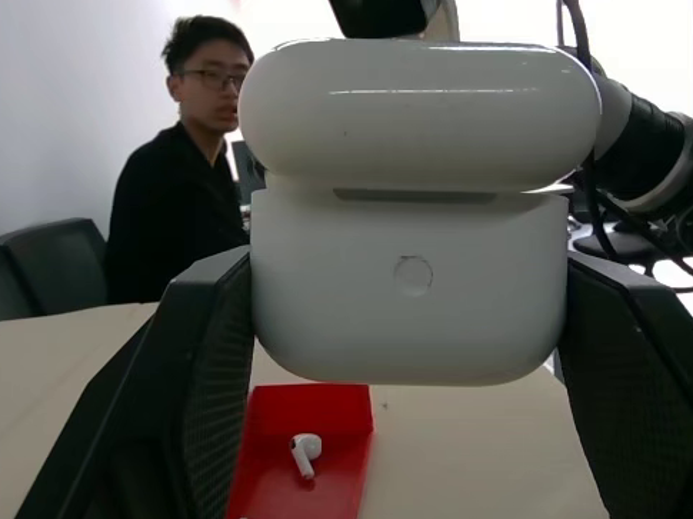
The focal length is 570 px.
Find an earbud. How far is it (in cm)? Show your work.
Pixel: (305, 443)
Edges: (305, 433), (305, 478)
Size in the image = 478 - 433 = 45 px
Actual size ~ 2.5 cm
Distance = focal length * actual size / size in the image = 570 * 2.5 / 45 = 31.7 cm
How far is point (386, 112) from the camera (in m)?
0.076
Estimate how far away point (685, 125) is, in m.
0.330
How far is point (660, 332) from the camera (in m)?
0.067
